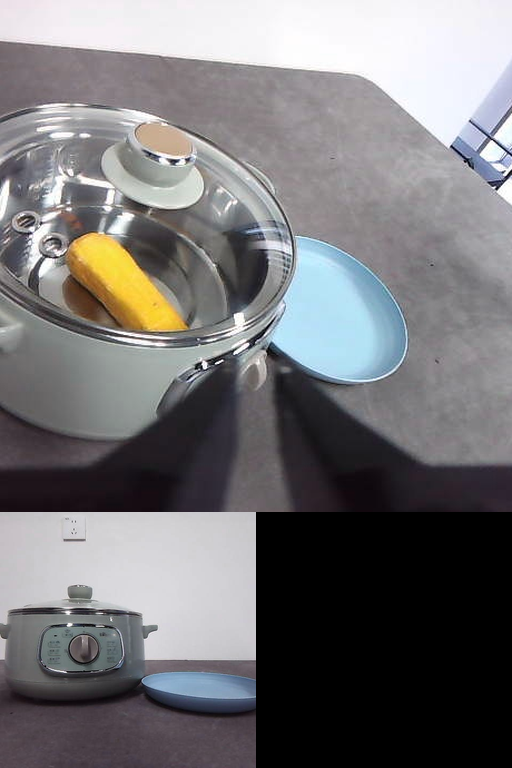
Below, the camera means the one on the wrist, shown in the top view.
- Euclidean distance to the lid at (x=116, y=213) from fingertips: 31.8 cm.
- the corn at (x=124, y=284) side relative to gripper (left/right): Left.
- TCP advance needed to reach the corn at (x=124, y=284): 23.1 cm.
